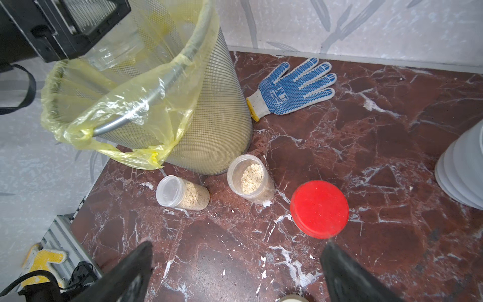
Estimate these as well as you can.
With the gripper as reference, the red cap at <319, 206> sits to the right.
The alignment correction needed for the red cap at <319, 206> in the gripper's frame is 10.6 centimeters to the right and 6.8 centimeters down.
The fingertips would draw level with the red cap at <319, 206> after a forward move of 10.4 centimeters.
